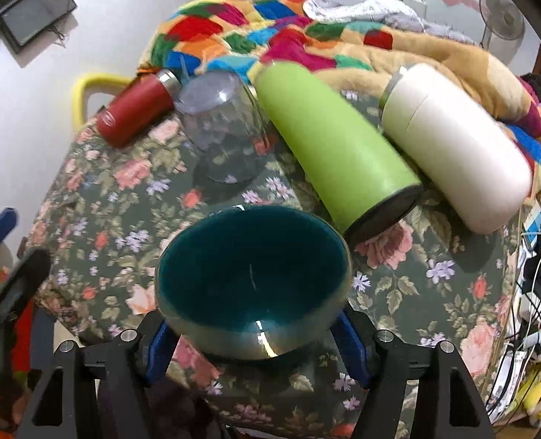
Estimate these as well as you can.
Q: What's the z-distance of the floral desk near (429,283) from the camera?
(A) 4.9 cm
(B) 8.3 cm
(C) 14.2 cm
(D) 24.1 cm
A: C
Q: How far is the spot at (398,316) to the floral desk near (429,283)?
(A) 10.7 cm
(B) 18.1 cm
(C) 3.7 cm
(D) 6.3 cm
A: C
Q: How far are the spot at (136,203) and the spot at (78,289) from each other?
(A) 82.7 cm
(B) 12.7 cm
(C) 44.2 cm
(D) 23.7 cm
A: B
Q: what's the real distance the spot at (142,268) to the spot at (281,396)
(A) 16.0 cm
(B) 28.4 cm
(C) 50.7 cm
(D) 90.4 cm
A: A
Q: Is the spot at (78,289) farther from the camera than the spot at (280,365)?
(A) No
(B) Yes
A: B
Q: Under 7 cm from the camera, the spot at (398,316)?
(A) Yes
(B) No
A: B
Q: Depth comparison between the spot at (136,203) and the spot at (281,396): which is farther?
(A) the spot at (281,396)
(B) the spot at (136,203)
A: B
